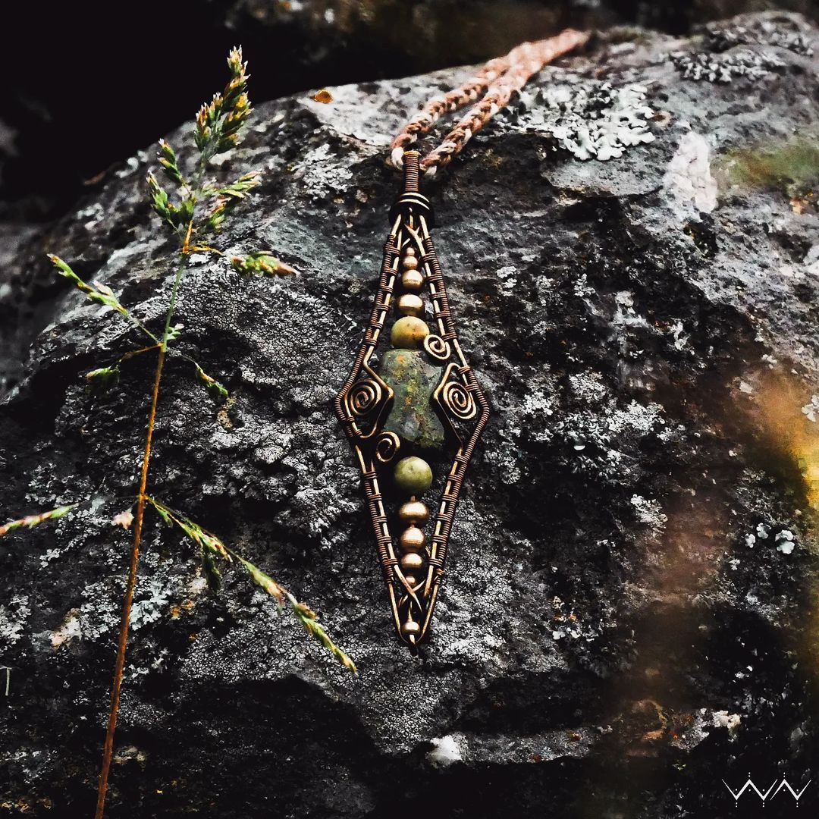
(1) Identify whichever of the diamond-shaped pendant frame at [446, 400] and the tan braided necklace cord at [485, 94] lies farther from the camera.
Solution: The tan braided necklace cord is deeper.
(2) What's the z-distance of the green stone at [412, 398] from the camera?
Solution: Somewhere near 19.3 centimetres.
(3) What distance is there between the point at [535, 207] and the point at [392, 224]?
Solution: 2.7 centimetres
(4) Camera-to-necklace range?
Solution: Its depth is about 19.7 centimetres.
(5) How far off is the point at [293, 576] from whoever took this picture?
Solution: The depth is 18.5 centimetres.
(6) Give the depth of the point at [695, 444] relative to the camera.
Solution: 19.6 centimetres or so.
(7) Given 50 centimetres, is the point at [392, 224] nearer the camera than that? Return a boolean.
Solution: True
